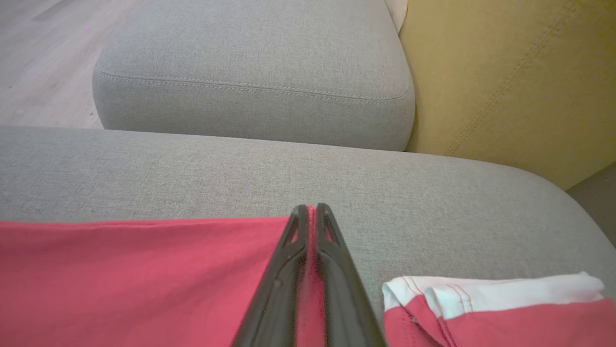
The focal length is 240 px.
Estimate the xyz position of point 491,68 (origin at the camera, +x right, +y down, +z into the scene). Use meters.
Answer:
(0.227, -0.154, 0.284)

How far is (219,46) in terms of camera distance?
366 mm

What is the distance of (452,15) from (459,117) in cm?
16.0

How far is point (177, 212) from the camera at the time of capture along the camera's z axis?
18.1 centimetres

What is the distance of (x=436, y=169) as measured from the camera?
0.258m

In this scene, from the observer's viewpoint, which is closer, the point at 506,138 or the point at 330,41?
the point at 506,138

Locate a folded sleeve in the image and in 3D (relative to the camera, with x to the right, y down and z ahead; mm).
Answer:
(490, 293), at (99, 55, 125)

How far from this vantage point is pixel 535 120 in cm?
28.7

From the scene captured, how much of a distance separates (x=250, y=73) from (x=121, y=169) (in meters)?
0.231

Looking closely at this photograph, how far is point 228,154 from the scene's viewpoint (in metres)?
0.235

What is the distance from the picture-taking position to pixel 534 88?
26.2 centimetres

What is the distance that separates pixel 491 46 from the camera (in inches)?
10.98

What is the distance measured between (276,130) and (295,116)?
3.8 centimetres

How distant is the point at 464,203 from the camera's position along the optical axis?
22.4 centimetres

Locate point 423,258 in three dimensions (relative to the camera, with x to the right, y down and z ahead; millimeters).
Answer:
(88, 50, 180)

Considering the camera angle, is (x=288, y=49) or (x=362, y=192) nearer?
(x=362, y=192)

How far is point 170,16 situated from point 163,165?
1.164 ft

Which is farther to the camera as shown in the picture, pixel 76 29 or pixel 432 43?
pixel 76 29
